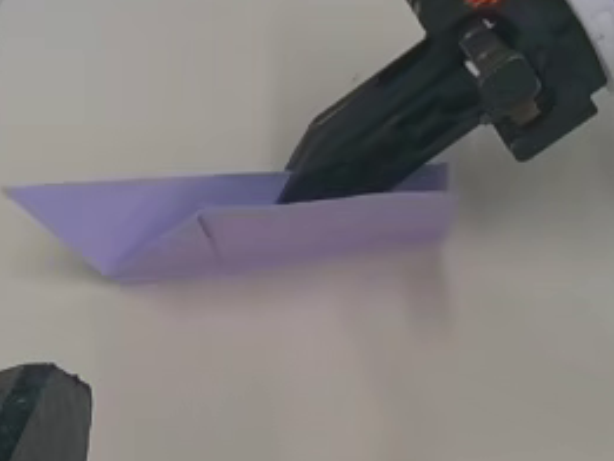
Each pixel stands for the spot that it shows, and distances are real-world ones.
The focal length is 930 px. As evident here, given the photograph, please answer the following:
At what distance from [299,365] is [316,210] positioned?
0.05 meters

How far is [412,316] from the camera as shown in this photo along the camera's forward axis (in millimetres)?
288

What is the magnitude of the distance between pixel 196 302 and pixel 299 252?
38 millimetres

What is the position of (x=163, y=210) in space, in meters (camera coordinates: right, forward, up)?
(-0.047, 0.306, 0.007)

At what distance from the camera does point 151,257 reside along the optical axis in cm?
30.6

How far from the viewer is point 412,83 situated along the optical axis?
0.909 ft

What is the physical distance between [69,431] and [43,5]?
1.457 feet

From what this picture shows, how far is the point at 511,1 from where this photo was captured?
0.25 m

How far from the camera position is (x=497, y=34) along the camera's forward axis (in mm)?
257

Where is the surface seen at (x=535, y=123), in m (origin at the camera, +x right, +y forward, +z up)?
(0.065, 0.266, 0.030)

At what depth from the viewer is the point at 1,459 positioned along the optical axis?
0.233 feet

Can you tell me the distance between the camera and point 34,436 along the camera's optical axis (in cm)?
7.9

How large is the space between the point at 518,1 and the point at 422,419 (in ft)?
0.38

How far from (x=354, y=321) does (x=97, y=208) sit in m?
0.09

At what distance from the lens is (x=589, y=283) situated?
11.49 inches

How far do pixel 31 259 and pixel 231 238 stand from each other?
77mm

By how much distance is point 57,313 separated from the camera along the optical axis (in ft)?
1.00

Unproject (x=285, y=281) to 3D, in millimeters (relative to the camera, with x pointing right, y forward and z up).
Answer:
(-7, 306, -16)
